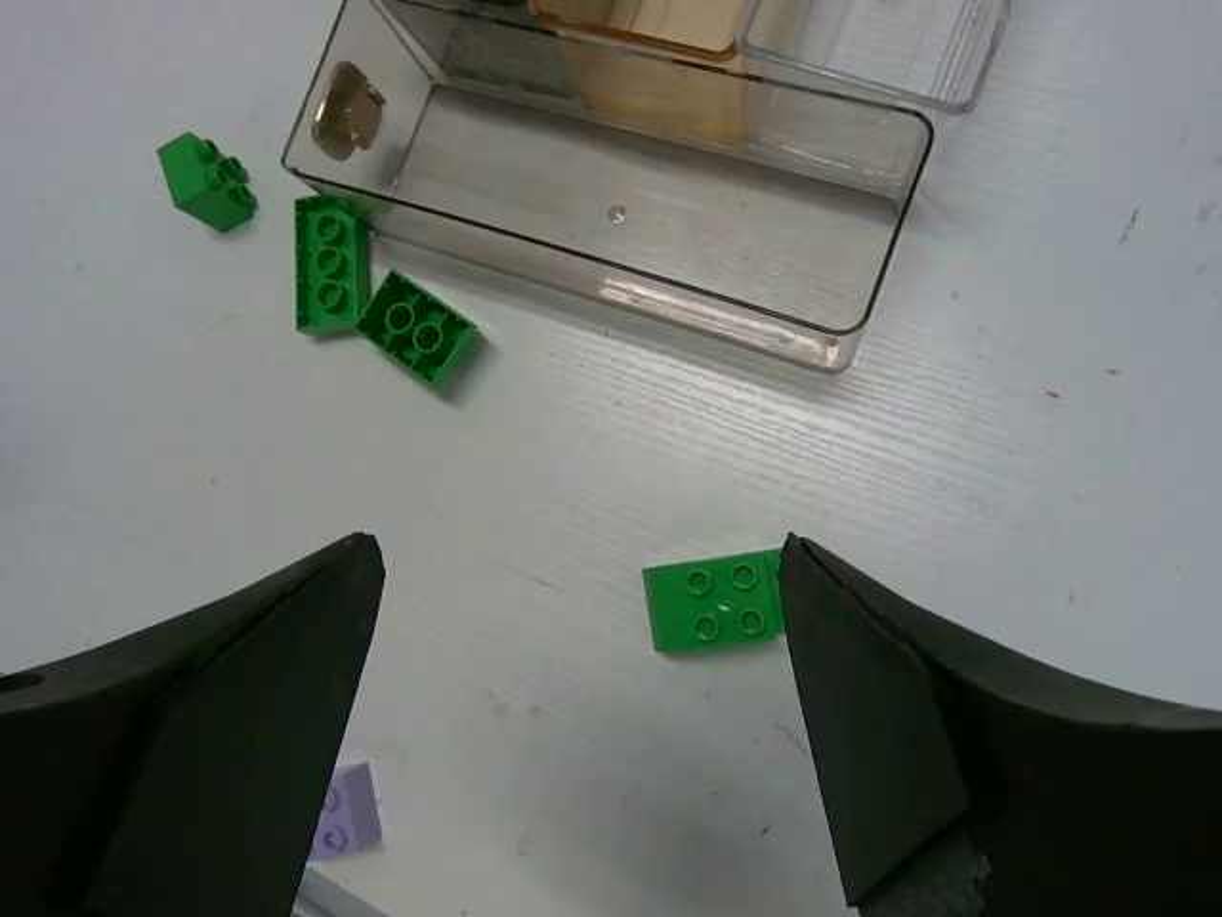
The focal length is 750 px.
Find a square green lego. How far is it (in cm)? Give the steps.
Pixel: (409, 323)
Edge pixels: (395, 360), (436, 300)
Size in the image = sqrt((436 - 395)^2 + (360 - 300)^2) = 73 px
Physical size ≈ 3.1 cm
Depth = focal length * physical size / size in the image = 750 * 3.1 / 73 = 31.8 cm
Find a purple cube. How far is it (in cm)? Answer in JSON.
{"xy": [350, 826], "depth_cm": 30.9}
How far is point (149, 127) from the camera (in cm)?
38.6
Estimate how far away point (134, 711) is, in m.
0.073
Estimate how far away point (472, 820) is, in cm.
31.0
